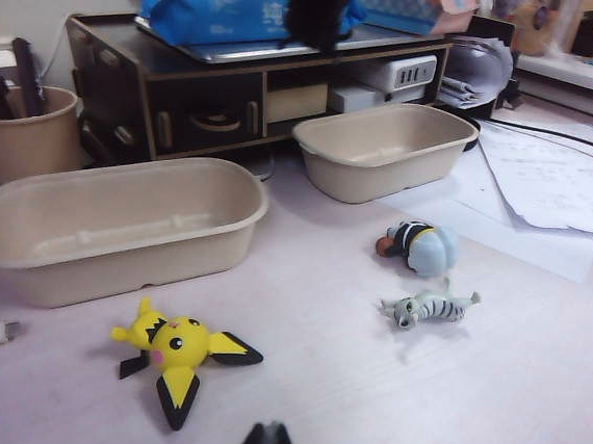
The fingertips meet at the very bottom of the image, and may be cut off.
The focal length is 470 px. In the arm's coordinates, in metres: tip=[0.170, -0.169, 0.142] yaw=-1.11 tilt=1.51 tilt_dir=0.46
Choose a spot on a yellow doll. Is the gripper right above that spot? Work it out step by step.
Yellow doll: at (178, 347)
Spot straight below the gripper: below the image
Gap right in the image: about -0.061 m
Gap up in the image: about 0.121 m
Image right, in the arm's axes = (cos(yaw), sin(yaw)) = (cos(-1.11), sin(-1.11)) = (0.445, -0.896)
Image up, in the arm's axes = (-sin(yaw), cos(yaw)) = (0.896, 0.445)
Move = gap right * image right + gap up * image up = -0.061 * (0.445, -0.896) + 0.121 * (0.896, 0.445) = (0.081, 0.109) m
Goal = tip + move = (0.170, -0.169) + (0.081, 0.109) = (0.251, -0.060) m
Length of the move = sqrt(0.081^2 + 0.109^2) = 0.136 m
Lined up (within 0.02 m)? 0.136 >= 0.02, so no
